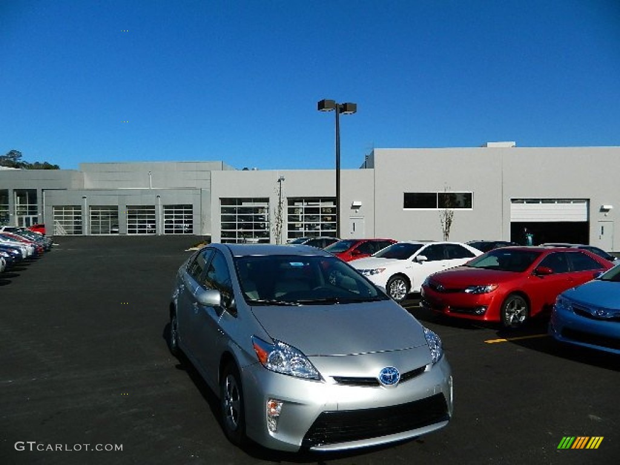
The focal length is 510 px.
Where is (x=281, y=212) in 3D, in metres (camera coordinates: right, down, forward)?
(-1.80, -1.26, 32.69)

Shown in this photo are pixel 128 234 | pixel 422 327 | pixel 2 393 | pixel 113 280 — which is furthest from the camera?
pixel 128 234

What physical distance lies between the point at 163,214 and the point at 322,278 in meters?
53.7

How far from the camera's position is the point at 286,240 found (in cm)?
3244

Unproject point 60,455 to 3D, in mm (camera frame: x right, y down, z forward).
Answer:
(-1883, 1678, 3859)

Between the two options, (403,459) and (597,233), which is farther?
(597,233)

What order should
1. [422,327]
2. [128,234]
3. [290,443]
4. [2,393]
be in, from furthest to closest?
[128,234] → [2,393] → [422,327] → [290,443]

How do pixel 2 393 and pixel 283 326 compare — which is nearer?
pixel 283 326

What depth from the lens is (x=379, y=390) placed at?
353 centimetres

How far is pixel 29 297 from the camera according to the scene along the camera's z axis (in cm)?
1257

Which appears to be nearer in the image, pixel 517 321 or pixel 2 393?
pixel 2 393

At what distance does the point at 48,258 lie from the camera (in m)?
27.5

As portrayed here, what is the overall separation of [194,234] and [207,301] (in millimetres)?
52907

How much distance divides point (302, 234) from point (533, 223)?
1485cm

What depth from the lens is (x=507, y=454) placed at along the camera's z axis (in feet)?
12.8

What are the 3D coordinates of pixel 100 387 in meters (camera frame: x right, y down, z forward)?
(-2.22, 1.64, 5.42)

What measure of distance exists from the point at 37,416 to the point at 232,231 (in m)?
28.9

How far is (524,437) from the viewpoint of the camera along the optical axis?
4207 mm

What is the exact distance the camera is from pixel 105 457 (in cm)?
382

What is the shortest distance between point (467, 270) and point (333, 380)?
6.34 meters

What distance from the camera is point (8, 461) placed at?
376 cm

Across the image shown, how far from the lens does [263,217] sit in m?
33.2

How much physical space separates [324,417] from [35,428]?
2628 millimetres
